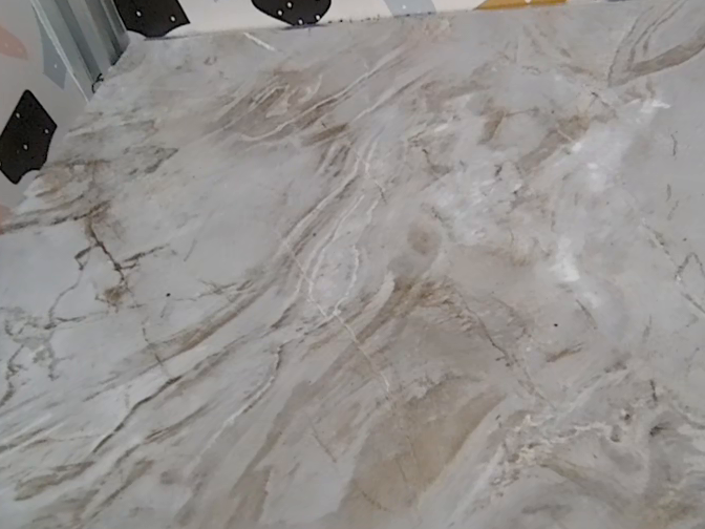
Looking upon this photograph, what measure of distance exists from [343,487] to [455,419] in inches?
1.58

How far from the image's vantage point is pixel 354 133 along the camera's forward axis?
34.0 cm

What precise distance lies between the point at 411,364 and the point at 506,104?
5.92 inches

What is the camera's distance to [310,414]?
0.746ft

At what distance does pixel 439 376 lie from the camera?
0.228 metres

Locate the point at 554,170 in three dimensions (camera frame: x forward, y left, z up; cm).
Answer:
(29.3, -8.3, 3.4)

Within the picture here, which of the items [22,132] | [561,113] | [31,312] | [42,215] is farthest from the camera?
[22,132]

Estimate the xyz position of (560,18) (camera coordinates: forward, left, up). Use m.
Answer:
(0.384, -0.109, 0.115)

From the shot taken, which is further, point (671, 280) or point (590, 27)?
point (590, 27)

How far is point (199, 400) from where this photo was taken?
241 mm

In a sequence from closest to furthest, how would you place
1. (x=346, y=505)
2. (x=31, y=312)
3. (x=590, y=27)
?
(x=346, y=505), (x=31, y=312), (x=590, y=27)

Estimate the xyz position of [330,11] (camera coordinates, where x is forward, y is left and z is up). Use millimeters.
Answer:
(449, 11, 135)

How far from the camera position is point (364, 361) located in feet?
0.783

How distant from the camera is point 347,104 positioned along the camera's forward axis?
362 mm

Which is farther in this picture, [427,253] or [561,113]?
[561,113]

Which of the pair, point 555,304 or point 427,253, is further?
point 427,253

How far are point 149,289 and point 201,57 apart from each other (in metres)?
0.179

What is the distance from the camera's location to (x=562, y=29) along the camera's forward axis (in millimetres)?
374

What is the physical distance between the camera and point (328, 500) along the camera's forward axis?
20.3cm

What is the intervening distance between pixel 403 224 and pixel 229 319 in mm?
77

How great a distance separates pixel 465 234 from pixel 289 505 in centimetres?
12.2

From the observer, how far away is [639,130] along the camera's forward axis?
0.986 feet

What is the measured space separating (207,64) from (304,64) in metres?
0.059
